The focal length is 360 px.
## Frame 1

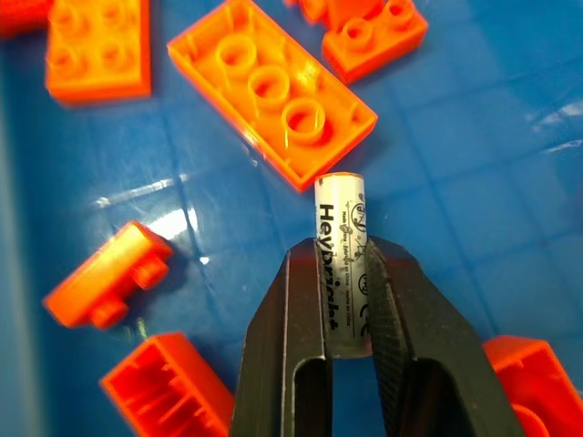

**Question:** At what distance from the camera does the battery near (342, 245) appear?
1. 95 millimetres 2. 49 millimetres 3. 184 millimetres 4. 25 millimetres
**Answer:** 1.

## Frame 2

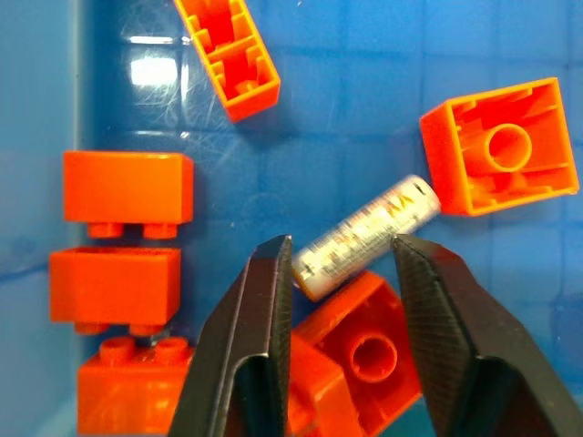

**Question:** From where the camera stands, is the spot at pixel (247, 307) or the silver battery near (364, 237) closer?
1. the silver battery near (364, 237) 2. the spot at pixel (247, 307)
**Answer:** 2.

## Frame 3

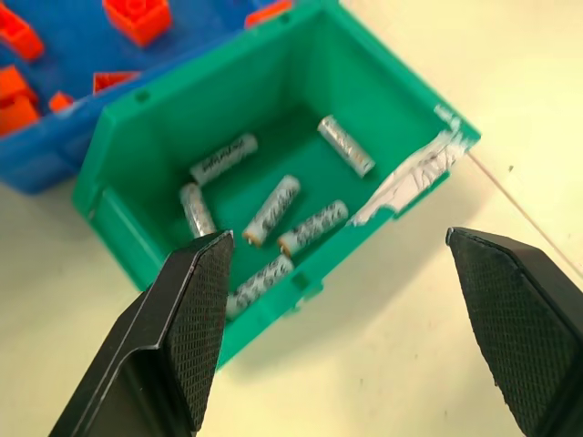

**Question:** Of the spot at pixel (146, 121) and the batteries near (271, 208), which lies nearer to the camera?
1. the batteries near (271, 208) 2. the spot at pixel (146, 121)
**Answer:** 2.

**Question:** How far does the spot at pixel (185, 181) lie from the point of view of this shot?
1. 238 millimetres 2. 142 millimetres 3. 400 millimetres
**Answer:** 1.

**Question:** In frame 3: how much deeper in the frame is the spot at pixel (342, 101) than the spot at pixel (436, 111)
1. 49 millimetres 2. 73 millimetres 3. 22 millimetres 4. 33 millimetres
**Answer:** 1.

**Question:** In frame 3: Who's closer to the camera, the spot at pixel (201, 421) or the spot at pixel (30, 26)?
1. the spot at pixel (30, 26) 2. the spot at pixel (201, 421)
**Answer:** 2.

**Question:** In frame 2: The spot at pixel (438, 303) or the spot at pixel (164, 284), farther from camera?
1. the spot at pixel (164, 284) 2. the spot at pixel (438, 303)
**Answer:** 1.

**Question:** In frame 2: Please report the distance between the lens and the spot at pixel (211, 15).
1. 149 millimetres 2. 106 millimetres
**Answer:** 2.

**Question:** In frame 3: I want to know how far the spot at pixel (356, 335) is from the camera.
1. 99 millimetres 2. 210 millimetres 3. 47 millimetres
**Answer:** 2.

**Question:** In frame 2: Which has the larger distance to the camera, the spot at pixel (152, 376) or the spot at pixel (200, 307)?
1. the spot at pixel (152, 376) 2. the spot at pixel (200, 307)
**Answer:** 2.

